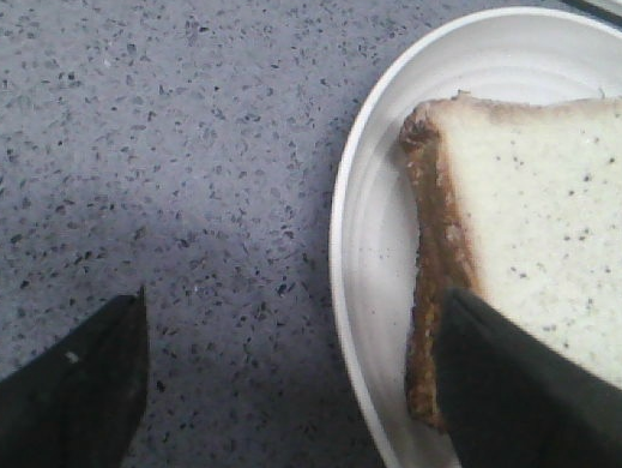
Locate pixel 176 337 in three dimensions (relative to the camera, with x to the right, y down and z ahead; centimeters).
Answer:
(-3.7, 2.8, 16.3)

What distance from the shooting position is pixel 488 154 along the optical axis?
0.543 ft

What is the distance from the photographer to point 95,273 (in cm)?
15.9

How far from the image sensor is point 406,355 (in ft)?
0.605

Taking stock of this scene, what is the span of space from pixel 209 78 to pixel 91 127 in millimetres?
41

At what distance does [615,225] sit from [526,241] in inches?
1.17

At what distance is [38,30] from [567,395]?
0.545 feet

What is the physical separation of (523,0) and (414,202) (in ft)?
0.383

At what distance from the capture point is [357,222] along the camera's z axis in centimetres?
18.4

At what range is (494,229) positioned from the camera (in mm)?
160

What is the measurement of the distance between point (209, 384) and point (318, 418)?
3.3 centimetres

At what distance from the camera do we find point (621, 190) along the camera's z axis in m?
0.174

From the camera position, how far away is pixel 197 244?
0.562 ft

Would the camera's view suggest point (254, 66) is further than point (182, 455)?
Yes

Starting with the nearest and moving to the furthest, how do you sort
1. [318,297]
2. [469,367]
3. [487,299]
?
[469,367] → [487,299] → [318,297]

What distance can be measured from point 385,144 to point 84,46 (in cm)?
9.9

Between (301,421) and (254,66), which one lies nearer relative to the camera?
(301,421)

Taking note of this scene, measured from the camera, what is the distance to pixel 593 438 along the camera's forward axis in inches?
2.80

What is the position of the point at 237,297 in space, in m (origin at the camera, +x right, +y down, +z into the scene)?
(-0.021, 0.018, 0.172)

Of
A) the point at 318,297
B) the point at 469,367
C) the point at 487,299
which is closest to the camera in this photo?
the point at 469,367

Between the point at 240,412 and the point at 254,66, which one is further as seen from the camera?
the point at 254,66

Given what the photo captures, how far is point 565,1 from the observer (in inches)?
10.33

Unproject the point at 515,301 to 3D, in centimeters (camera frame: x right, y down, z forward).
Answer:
(5.3, 1.7, 15.5)
